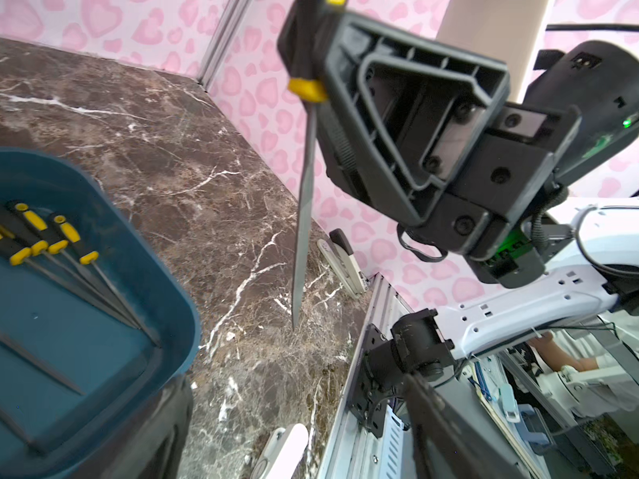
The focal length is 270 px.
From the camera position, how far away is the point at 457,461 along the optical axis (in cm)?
7.2

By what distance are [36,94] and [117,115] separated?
100 mm

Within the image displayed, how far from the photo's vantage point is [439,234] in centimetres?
12.0

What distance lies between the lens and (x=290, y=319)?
17.18 inches

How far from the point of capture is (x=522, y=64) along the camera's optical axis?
0.433ft

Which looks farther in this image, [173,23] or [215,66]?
[215,66]

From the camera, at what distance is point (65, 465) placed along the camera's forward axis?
6.99 inches

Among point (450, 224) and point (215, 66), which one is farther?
point (215, 66)

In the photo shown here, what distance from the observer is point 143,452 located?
0.200 ft

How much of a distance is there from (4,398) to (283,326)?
296 millimetres

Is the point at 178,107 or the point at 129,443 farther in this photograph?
the point at 178,107

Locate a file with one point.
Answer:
(302, 208)

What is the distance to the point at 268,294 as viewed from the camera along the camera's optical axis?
43.1 cm

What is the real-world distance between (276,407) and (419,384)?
0.968 feet

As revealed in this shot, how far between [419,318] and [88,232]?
0.465 m

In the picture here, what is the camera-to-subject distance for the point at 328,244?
652mm

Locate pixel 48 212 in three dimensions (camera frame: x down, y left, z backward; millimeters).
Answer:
(-27, 293, -263)

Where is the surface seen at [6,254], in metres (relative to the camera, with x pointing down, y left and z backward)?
(0.012, 0.282, -0.215)
